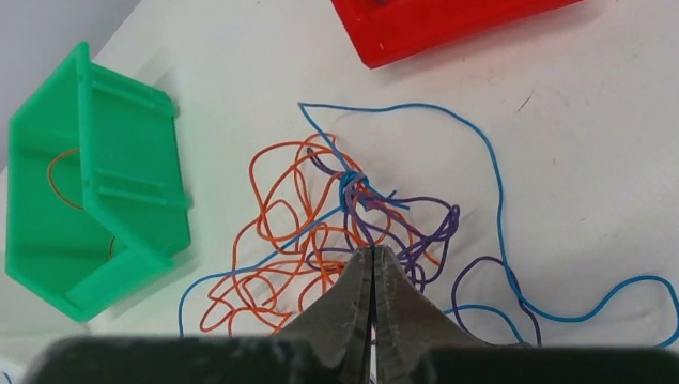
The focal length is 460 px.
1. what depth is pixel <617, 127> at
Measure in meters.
around 0.200 m
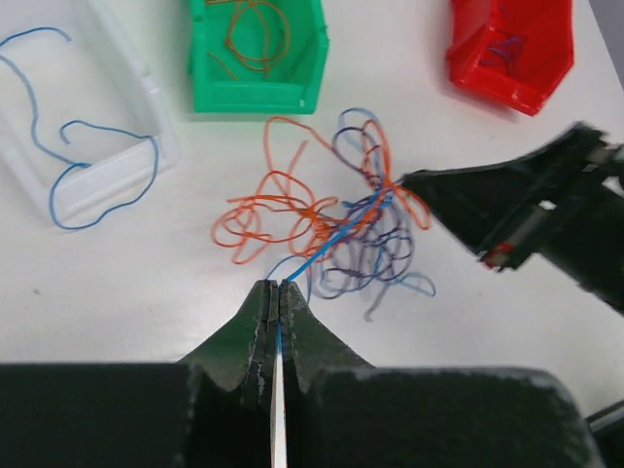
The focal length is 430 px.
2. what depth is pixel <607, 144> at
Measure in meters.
around 0.244 m
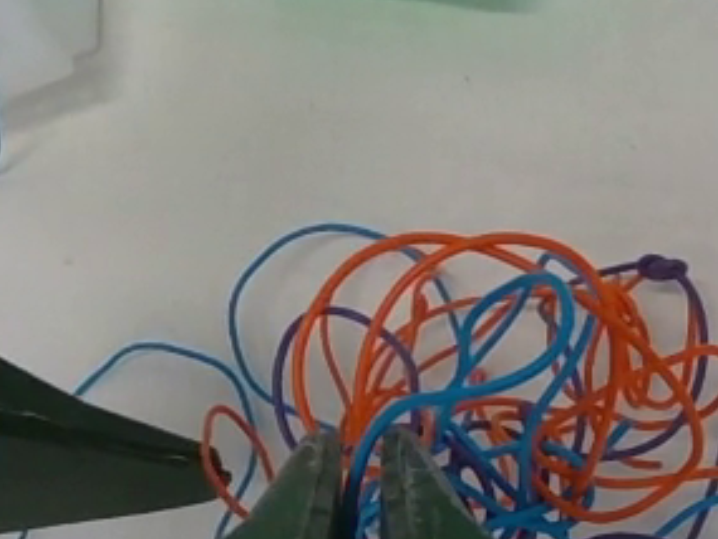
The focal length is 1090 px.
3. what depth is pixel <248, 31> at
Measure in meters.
around 0.345 m
